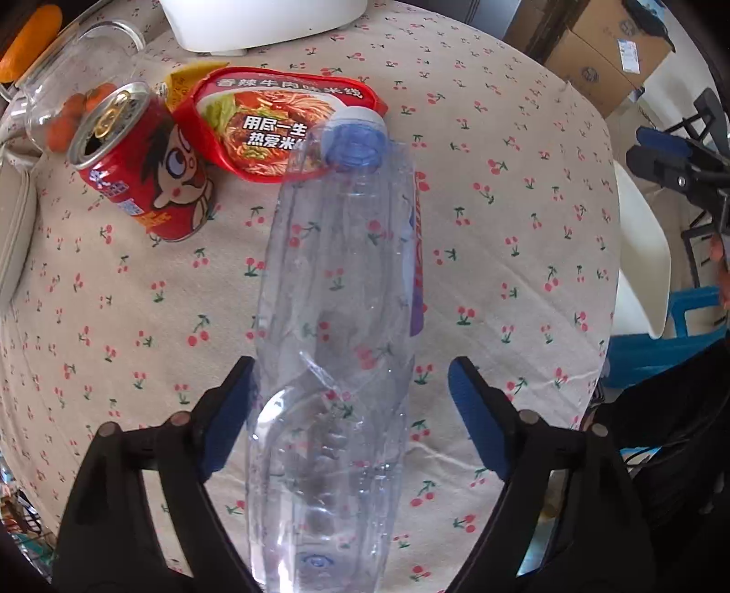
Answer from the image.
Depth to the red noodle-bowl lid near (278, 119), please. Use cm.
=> 12.9 centimeters
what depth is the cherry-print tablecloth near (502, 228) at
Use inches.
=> 6.2 inches
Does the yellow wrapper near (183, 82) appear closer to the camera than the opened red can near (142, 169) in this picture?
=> no
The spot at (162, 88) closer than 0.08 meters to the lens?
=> no
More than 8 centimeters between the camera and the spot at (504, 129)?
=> yes
